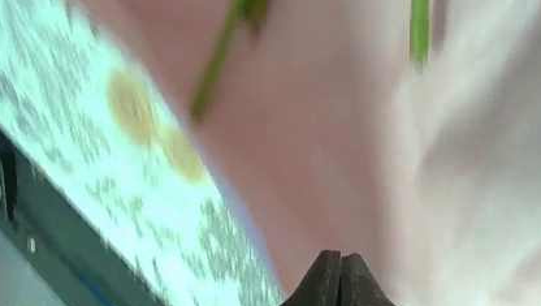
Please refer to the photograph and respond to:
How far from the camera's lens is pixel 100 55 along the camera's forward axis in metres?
0.30

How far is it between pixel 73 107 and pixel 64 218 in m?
0.10

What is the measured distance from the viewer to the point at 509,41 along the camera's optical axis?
0.15 meters

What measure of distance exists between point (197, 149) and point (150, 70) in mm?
42

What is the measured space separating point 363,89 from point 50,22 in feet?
0.67

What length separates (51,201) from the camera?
410 millimetres

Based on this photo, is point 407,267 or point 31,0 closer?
point 407,267

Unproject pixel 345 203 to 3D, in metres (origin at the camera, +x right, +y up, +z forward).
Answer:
(0.029, -0.020, 0.213)

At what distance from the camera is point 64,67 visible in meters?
0.33

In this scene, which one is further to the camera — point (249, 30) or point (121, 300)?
point (121, 300)

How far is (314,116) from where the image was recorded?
0.21 m

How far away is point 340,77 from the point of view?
0.20 meters

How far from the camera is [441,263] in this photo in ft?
0.62

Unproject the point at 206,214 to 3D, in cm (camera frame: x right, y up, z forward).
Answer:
(-3.1, -3.1, 28.3)

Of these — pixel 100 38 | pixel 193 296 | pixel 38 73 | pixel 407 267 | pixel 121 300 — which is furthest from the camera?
pixel 121 300

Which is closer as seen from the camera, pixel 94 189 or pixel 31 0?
pixel 31 0

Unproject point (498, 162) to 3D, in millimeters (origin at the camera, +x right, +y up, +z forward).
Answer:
(69, -3, 163)

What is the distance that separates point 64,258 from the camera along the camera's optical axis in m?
0.42

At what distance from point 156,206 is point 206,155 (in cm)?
6.3

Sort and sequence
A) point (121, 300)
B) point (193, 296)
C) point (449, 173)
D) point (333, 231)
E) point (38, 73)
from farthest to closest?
point (121, 300) → point (38, 73) → point (193, 296) → point (333, 231) → point (449, 173)

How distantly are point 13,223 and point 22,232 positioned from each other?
1.1 cm

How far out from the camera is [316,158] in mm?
215
